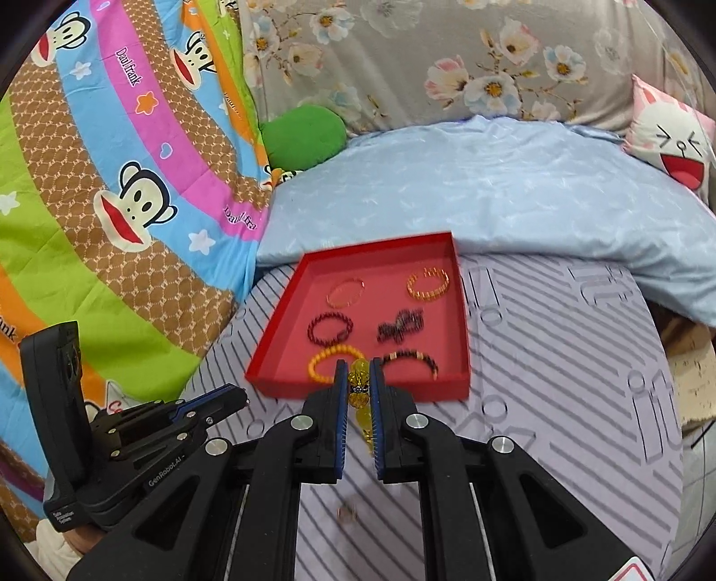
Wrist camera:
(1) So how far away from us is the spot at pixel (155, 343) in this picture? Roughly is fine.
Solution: approximately 40 cm
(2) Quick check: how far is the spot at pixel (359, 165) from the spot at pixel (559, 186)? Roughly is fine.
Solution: approximately 57 cm
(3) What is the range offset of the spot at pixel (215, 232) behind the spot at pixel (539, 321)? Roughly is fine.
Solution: approximately 27 cm
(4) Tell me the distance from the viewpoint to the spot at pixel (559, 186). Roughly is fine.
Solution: approximately 42 cm
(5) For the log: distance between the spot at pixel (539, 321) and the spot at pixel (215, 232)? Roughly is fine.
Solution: approximately 63 cm
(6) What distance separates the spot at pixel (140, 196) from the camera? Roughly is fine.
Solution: approximately 43 cm
